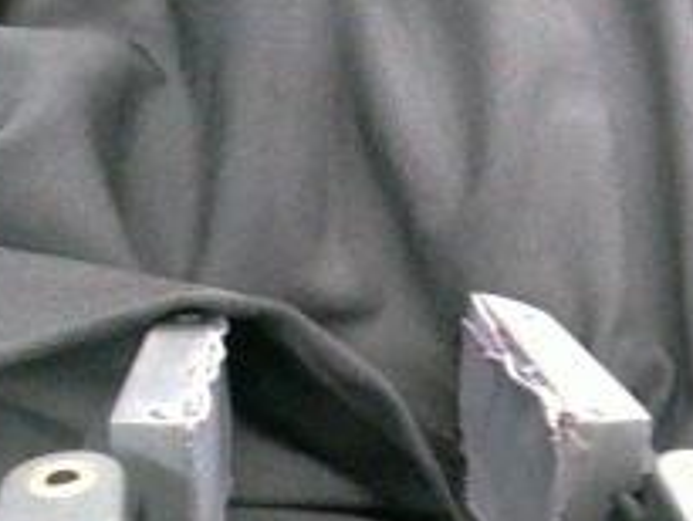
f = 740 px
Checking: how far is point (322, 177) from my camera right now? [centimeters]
13.6
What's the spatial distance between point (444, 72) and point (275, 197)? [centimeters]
4.4
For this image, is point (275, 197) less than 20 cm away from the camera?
Yes
